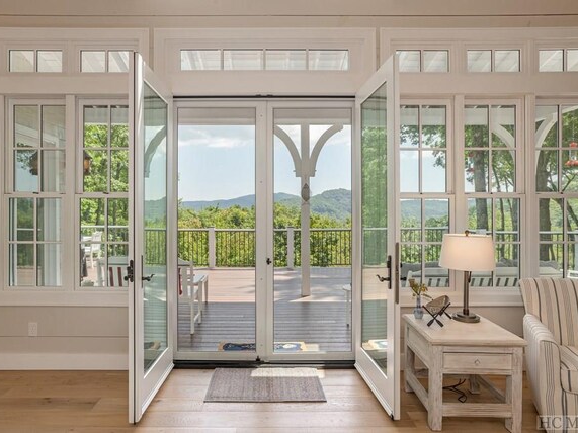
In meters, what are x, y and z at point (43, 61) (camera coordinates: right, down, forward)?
(-2.16, -1.36, 3.36)

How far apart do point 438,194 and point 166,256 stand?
2.42 metres

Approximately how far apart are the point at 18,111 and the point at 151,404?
108 inches

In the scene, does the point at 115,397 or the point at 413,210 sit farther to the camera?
the point at 413,210

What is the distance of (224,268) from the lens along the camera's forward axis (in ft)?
12.8

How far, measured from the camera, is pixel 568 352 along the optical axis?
8.56 feet

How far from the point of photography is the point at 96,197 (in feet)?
11.1

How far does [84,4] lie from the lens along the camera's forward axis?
333 cm

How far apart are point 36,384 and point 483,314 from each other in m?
3.74

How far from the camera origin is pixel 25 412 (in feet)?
8.66

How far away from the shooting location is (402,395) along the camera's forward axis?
2.98 meters

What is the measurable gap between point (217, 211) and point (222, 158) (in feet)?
1.64

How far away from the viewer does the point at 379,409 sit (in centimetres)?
273

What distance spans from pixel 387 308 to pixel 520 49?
261cm

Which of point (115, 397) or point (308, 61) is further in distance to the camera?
point (308, 61)

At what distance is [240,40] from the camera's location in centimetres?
338

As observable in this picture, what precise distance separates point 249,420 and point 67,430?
3.77 feet

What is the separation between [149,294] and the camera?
2.83 m

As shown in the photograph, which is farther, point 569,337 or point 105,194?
point 105,194

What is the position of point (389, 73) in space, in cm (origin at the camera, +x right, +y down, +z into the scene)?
(67, -96, 262)

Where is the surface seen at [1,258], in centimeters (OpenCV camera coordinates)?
(-252, 37, 334)
